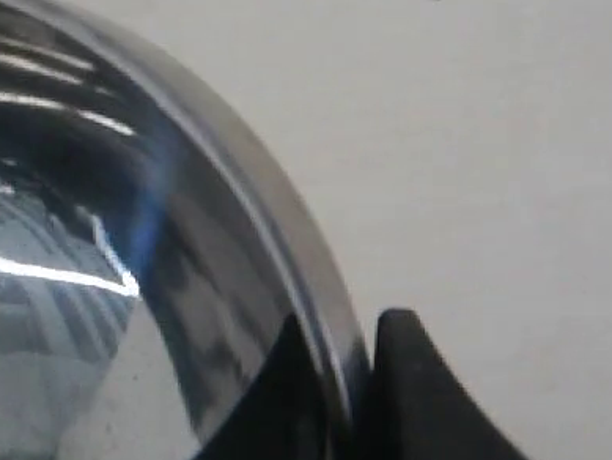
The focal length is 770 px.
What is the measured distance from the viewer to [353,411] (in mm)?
98

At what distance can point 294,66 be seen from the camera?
0.237 metres

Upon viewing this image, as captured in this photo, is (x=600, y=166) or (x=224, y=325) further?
(x=600, y=166)

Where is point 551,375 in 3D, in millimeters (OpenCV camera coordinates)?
(60, 35, 191)

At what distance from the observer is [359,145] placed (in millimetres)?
223

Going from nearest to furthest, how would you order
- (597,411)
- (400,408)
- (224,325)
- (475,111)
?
(400,408)
(224,325)
(597,411)
(475,111)

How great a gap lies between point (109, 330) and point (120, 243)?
0.016 metres

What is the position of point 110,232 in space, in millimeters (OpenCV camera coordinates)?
(-38, 0, 155)

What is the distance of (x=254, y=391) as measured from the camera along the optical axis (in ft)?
0.309

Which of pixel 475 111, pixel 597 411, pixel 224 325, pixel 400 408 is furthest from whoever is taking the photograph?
pixel 475 111

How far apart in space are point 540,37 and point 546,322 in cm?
8.0

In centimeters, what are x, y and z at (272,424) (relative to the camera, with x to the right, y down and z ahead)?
(-0.3, 2.1, 8.6)

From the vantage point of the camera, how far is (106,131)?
5.99 inches

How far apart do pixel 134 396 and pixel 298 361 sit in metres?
0.063

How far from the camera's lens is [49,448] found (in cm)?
15.4

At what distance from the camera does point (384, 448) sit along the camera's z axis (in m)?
0.084

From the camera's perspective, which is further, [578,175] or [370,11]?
[370,11]

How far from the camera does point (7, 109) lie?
153 mm

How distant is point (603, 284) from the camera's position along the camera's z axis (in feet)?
0.628

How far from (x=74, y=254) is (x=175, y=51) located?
11.6cm

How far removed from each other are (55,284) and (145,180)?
0.026 meters

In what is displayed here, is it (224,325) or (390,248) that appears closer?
(224,325)

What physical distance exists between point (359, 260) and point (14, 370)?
0.093 metres
